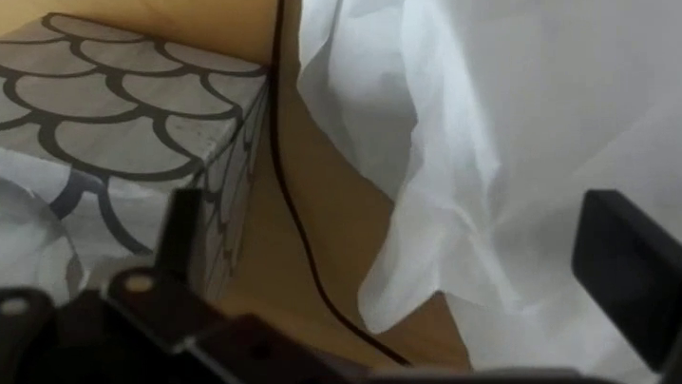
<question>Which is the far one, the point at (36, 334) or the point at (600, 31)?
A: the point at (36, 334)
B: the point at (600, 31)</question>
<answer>B</answer>
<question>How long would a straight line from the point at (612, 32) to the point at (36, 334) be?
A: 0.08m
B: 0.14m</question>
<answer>B</answer>
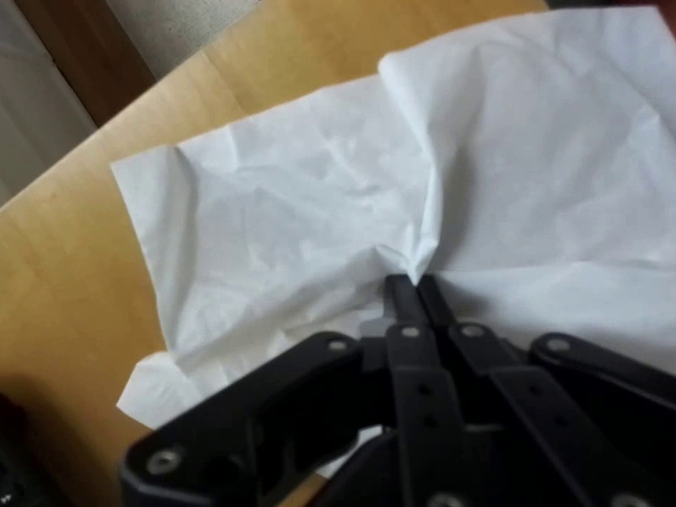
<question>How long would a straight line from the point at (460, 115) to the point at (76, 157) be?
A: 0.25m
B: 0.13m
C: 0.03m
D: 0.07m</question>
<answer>B</answer>
